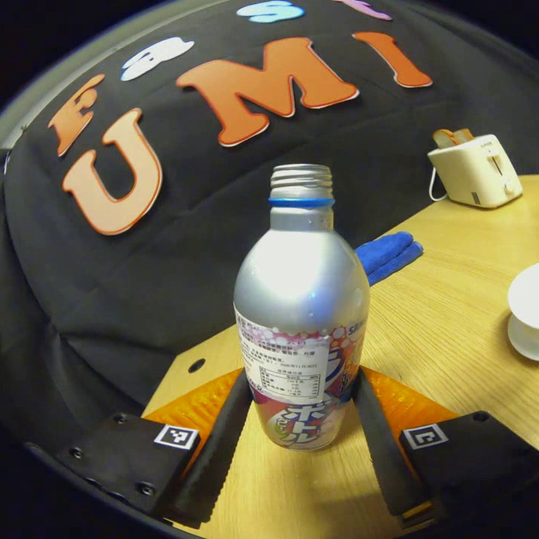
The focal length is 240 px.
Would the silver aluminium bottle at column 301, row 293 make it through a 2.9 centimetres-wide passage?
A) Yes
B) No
B
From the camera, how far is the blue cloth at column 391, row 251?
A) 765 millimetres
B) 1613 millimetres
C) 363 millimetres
C
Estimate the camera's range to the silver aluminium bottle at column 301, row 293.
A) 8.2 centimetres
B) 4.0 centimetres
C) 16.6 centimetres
A
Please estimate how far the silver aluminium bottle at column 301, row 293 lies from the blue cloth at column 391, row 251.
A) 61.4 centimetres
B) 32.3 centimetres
B
